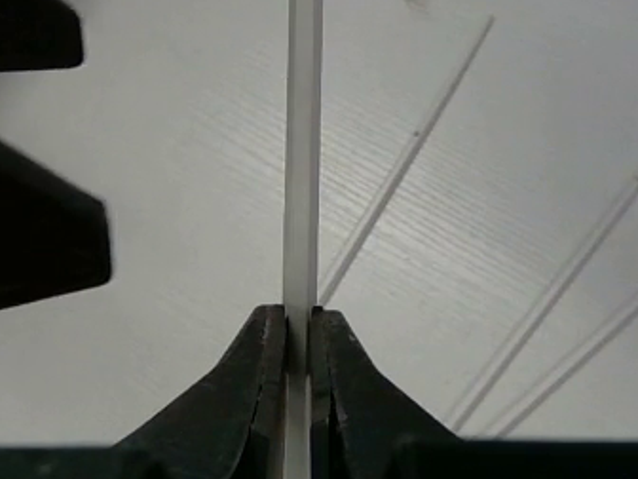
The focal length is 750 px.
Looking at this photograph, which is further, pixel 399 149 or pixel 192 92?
pixel 192 92

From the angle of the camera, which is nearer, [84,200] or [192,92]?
[84,200]

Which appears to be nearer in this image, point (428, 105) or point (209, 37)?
point (428, 105)

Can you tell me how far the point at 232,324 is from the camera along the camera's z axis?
0.408 metres

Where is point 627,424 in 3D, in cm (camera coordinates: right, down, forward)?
(14.4, 8.7, 35.5)

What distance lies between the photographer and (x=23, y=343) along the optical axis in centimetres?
43.0

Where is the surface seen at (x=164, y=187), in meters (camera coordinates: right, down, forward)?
(-0.092, -0.031, 0.442)

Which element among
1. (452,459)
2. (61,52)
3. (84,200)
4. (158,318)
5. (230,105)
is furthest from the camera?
(230,105)

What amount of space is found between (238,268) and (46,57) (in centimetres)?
25.6

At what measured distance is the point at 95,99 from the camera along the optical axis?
47.2 cm

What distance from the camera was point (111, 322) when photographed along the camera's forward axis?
1.386 feet

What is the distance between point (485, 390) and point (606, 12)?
223 millimetres

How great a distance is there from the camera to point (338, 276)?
1.321 ft

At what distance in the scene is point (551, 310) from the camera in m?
0.378

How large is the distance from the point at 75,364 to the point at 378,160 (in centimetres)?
20.6

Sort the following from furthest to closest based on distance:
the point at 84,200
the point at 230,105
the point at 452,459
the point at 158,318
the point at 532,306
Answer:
the point at 230,105, the point at 158,318, the point at 532,306, the point at 84,200, the point at 452,459

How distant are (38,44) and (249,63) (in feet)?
0.981

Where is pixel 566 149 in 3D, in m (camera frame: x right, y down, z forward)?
(0.132, -0.048, 0.401)

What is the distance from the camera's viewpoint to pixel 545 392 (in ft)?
1.198

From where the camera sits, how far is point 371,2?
453 mm

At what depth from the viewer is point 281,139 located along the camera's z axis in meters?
0.436

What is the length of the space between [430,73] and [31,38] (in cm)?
30.0

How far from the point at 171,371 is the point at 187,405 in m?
0.324
